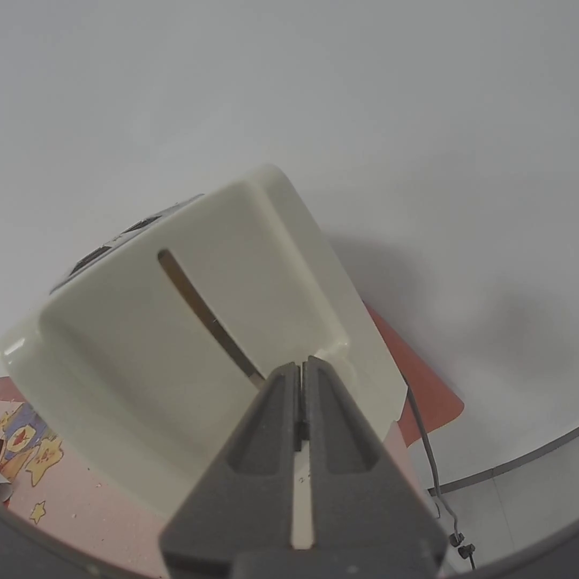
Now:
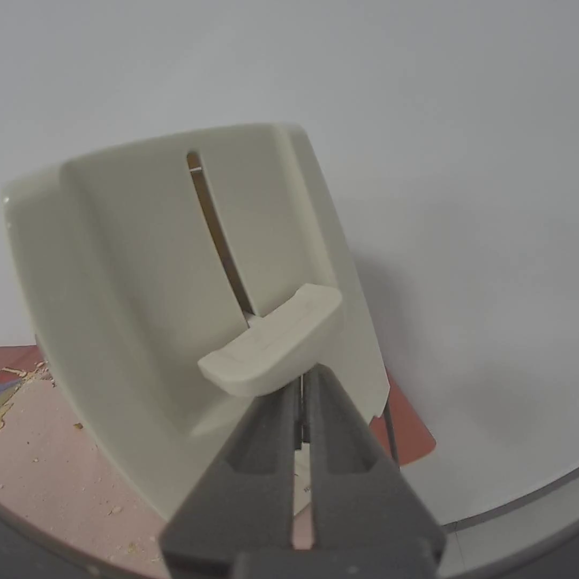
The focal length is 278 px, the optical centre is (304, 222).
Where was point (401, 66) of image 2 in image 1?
[382, 35]
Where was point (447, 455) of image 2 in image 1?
[476, 411]
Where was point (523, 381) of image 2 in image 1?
[542, 336]
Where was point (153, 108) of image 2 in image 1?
[128, 127]
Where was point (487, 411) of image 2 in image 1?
[509, 367]
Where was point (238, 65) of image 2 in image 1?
[204, 65]
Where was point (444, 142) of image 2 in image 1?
[440, 113]
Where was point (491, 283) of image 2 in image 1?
[503, 249]
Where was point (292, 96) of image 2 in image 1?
[267, 89]
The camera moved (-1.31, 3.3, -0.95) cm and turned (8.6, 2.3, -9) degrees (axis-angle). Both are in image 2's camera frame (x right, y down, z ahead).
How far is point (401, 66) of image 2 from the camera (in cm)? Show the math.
In image 1: (382, 35)
Lens distortion: too large to triangulate
Estimated depth ~ 22.3 cm
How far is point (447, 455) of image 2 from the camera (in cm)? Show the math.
In image 1: (476, 411)
Lens distortion: too large to triangulate
Estimated depth ~ 32.7 cm
